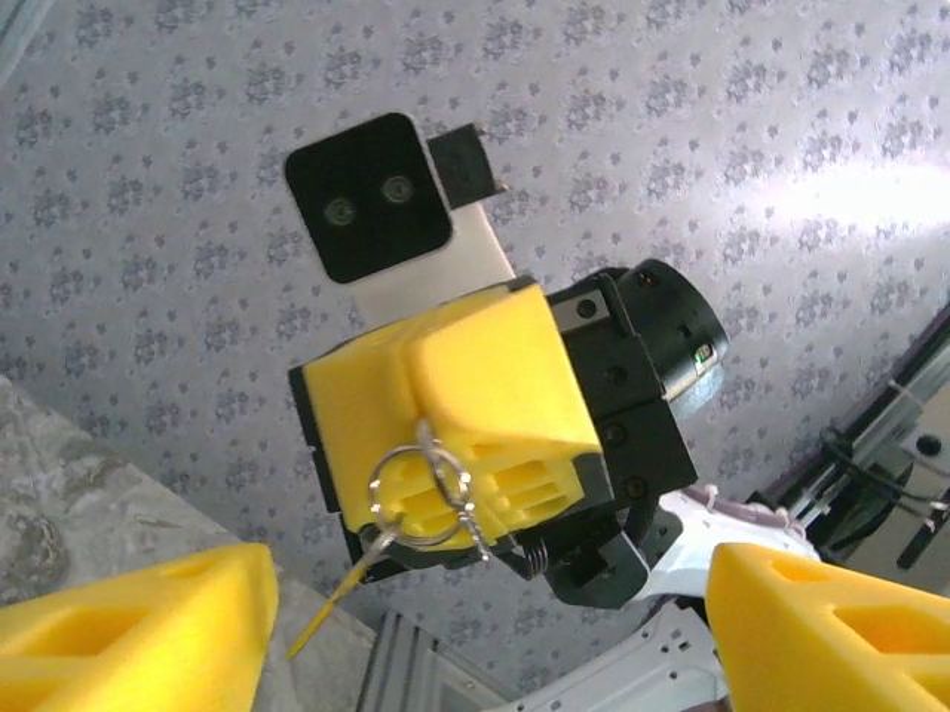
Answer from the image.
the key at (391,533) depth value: 10.8 centimetres.
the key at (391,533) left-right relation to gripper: Left.
